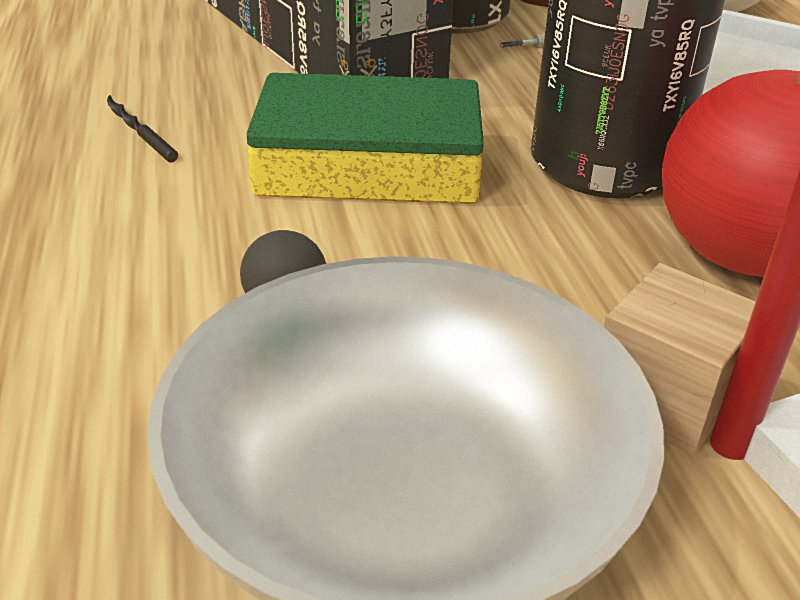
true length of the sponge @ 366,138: 3.5 inches
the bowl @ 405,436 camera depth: 9.7 inches
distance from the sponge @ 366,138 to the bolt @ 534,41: 7.2 inches
